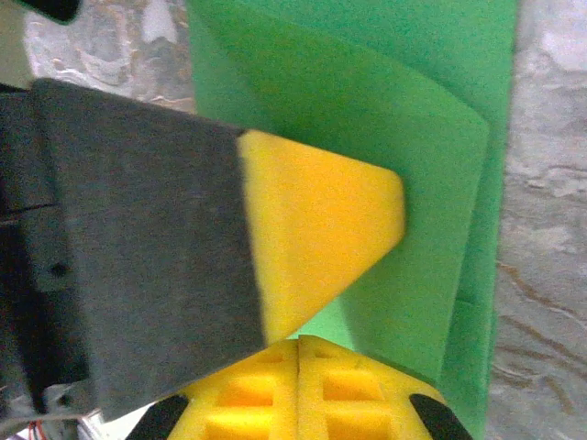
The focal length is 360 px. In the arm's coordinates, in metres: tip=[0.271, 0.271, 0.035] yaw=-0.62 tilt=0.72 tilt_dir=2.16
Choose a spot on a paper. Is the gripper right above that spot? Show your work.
Paper: at (440, 137)
Spot straight below the gripper: (338, 326)
Error right in the picture ≈ 0.028 m
Error up in the picture ≈ 0.055 m
Picture right, in the arm's axes = (cos(yaw), sin(yaw)) = (cos(-0.62), sin(-0.62)) = (0.814, -0.581)
Picture up, in the arm's axes = (-sin(yaw), cos(yaw)) = (0.581, 0.814)
Move = error right × picture right + error up × picture up = 0.028 × (0.814, -0.581) + 0.055 × (0.581, 0.814) = (0.055, 0.029) m
Goal = tip + move = (0.271, 0.271) + (0.055, 0.029) = (0.326, 0.300) m
Length of the move = √(0.055² + 0.029²) = 0.062 m
Lined up (within 0.02 m)? 0.062 ≥ 0.02, so no
